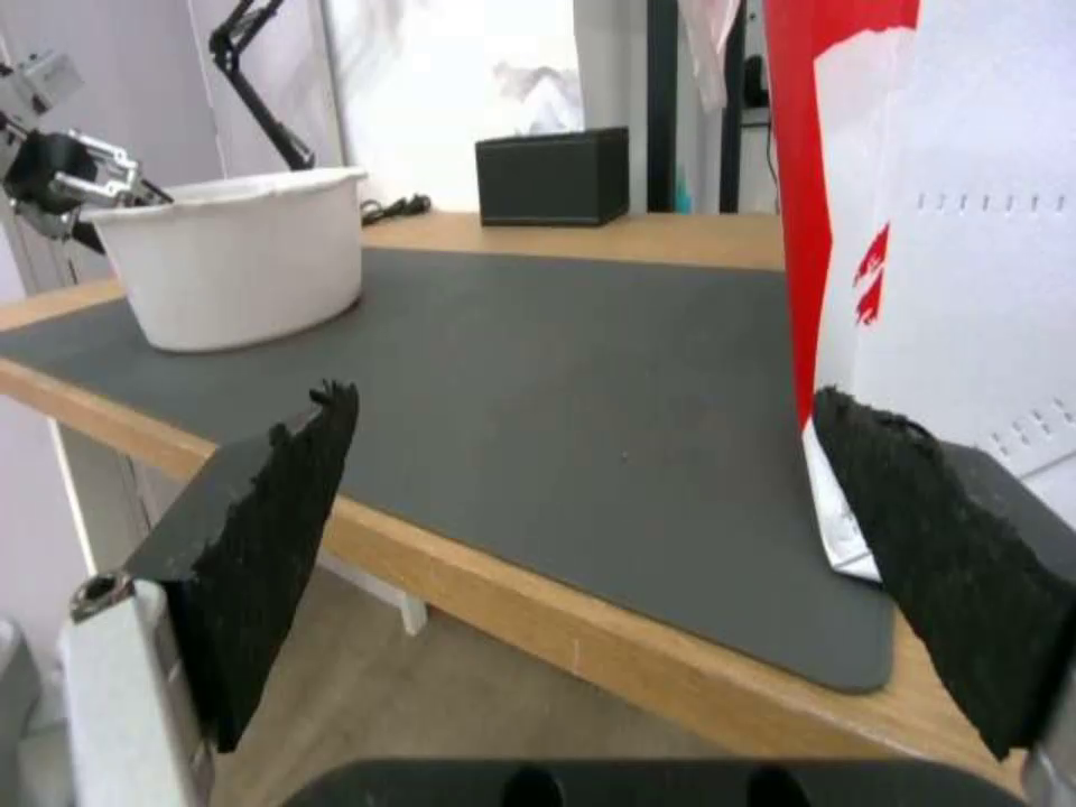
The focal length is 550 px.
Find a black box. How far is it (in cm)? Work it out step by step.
Position in the image: (539, 177)
Edge pixels: (478, 187), (628, 174)
Apparent span = √((628 − 478)² + (187 − 174)²) = 151 px
Real span ≈ 22.7 cm
Distance from the camera = focal length × real span ÷ apparent span = 550 × 22.7 ÷ 151 = 82.7 cm
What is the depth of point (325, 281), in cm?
48.0
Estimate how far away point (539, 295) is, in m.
0.537
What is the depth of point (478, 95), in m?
0.951
